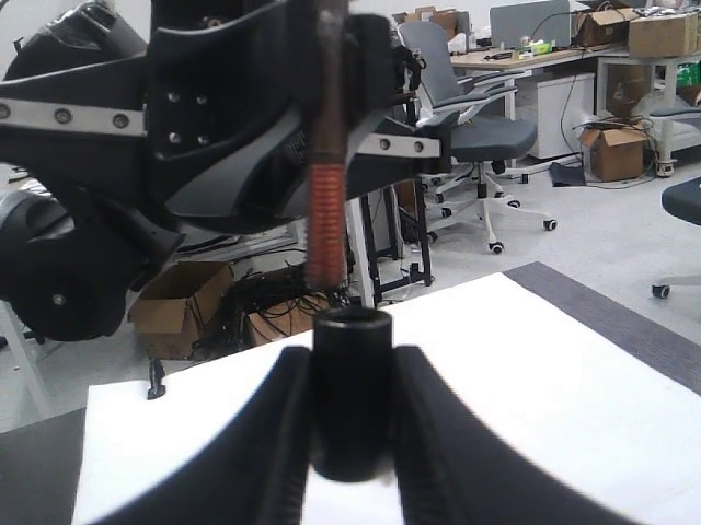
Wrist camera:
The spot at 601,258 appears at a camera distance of 2.32 m.
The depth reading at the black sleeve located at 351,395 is 0.11 m.
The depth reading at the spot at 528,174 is 3.47 m.
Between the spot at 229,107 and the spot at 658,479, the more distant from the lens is the spot at 658,479.
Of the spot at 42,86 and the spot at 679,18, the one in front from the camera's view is the spot at 42,86.
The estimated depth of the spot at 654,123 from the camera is 3.07 m.
